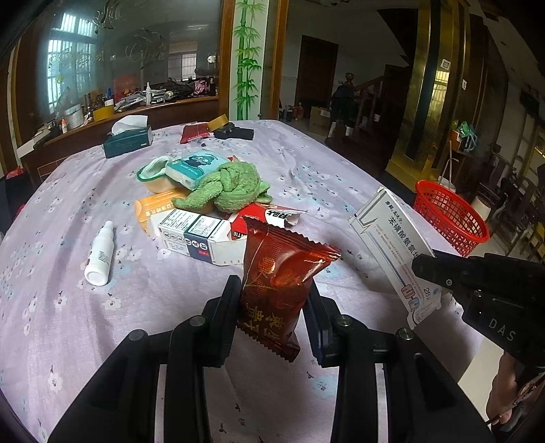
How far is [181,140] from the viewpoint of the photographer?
1.695 ft

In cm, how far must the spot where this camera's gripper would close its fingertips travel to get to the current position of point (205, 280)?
9.6

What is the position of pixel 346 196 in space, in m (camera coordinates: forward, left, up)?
(0.343, -0.131, 0.053)

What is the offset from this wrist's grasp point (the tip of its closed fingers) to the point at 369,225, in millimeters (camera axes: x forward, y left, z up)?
(41, -87, 36)

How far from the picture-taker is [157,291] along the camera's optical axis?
182mm

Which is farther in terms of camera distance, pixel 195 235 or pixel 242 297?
pixel 195 235

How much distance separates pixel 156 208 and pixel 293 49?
16.168 ft

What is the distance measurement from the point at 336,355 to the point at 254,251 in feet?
0.200

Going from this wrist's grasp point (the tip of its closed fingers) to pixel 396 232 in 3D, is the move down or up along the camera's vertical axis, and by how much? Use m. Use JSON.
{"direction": "up", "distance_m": 0.030}

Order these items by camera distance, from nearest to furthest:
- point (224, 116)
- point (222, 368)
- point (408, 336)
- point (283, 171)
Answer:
point (408, 336)
point (222, 368)
point (283, 171)
point (224, 116)

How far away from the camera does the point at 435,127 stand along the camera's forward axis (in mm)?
1261

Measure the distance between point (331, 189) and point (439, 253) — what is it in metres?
0.244

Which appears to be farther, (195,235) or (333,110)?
(333,110)

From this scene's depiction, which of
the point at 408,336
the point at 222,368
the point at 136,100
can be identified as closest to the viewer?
the point at 408,336

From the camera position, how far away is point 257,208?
247 millimetres

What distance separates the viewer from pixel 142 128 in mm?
470

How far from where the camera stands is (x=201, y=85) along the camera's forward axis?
2.553ft

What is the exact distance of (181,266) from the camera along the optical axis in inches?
8.24

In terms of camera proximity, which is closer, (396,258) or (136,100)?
(396,258)

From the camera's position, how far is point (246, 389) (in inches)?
4.82

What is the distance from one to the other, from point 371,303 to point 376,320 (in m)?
0.020

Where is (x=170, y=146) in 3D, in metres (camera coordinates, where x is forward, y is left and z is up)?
(0.498, 0.275, 0.222)

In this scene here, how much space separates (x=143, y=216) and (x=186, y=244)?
8.4cm

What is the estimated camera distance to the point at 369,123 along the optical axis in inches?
110.11

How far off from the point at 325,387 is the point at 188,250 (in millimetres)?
189

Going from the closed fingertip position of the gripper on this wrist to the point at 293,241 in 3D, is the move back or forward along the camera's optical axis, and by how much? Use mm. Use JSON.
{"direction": "back", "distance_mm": 33}

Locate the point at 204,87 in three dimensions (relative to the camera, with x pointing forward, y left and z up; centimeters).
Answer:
(78.8, 31.3, 65.3)
